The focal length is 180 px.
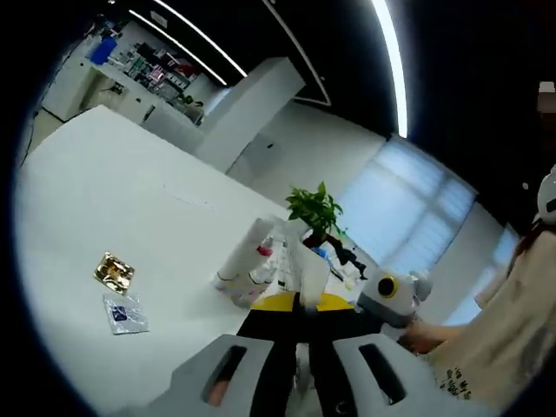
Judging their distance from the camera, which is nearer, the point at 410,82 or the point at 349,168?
the point at 410,82

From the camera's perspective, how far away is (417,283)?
0.173 metres

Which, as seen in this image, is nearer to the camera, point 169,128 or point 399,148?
point 169,128

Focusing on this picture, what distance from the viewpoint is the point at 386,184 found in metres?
2.269

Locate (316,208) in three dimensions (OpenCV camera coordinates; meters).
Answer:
(0.125, -0.032, 1.110)

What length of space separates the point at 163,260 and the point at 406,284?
406mm

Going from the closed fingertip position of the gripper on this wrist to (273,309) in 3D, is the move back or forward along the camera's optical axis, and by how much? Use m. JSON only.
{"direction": "back", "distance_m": 0.038}

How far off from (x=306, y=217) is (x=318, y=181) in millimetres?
1733

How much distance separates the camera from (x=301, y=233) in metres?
1.145

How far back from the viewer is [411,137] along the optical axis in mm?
2243

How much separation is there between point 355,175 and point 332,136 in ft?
2.666

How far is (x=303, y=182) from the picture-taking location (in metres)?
2.777

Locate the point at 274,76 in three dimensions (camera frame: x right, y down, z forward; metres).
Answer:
(-0.335, -2.097, 2.219)

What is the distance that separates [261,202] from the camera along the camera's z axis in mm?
1347

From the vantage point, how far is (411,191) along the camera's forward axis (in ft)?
6.883

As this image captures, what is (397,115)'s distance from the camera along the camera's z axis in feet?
5.912

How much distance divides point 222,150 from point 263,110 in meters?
0.918

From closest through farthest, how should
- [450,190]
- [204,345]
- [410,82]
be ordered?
[204,345]
[410,82]
[450,190]

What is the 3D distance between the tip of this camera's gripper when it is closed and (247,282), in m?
0.245

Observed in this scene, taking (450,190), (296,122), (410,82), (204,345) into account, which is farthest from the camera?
(296,122)

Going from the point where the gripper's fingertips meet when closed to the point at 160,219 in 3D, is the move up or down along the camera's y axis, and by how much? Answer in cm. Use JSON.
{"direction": "up", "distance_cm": 3.5}

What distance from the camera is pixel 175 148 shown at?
85.7 cm

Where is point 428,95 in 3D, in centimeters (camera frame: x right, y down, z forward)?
(156.4, -138.2, 139.4)

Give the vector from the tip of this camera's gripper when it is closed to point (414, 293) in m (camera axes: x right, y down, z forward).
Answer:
(0.143, 0.044, 0.045)

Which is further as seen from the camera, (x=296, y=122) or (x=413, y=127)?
(x=296, y=122)

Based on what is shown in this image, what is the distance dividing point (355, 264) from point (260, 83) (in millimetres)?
2700

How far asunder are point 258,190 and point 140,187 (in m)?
2.741
